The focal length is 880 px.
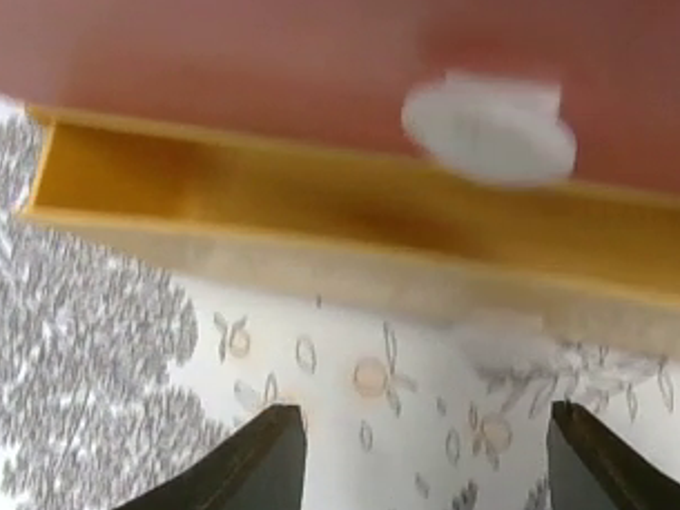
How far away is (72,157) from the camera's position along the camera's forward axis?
0.593 ft

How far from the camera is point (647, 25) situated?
81 mm

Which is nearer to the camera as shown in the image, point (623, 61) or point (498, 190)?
point (623, 61)

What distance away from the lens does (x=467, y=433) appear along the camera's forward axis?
0.21 m

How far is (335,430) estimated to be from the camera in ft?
0.71

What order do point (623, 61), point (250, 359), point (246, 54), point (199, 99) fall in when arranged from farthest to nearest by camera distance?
point (250, 359) → point (199, 99) → point (246, 54) → point (623, 61)

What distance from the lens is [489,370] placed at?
0.21 metres

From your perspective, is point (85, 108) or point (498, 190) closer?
point (85, 108)

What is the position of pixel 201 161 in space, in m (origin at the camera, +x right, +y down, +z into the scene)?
(-0.035, -0.024, 0.231)

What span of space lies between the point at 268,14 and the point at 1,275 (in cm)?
17.6

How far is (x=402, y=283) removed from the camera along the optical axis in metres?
0.17

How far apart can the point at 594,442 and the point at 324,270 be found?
74 mm

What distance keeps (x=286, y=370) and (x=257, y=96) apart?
4.35 inches

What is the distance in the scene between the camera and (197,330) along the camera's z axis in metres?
0.23

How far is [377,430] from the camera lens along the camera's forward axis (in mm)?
215

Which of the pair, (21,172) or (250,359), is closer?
(250,359)

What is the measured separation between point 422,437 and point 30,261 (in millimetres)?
118

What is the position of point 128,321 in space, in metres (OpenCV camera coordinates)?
(-0.055, 0.018, 0.237)

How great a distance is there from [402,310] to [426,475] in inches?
1.60

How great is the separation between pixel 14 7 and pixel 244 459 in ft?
0.21

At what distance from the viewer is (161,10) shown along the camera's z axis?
10.4 cm

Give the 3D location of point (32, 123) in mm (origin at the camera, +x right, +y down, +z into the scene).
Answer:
(-85, -36, 255)

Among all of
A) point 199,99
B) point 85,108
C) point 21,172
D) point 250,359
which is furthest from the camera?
point 21,172
